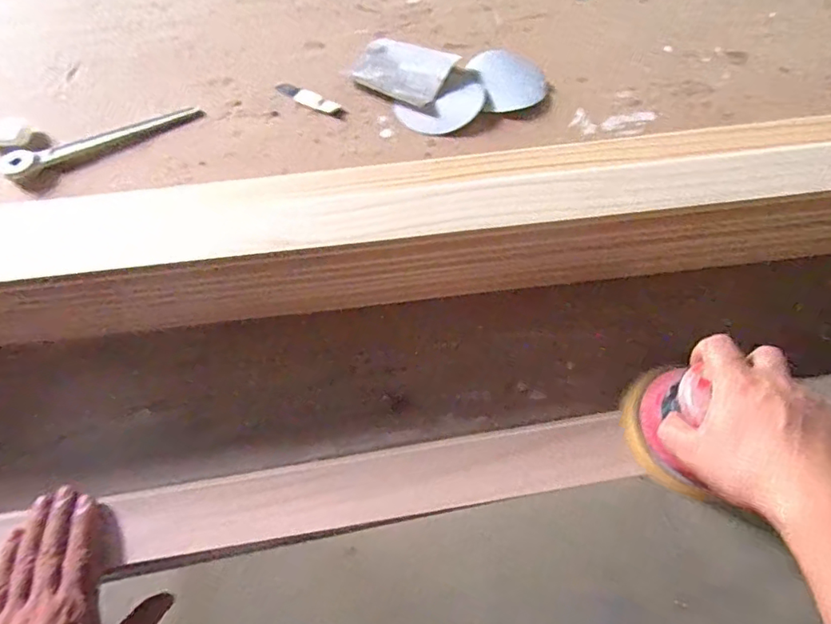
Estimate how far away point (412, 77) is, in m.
0.723
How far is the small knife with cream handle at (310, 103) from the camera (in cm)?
71.2
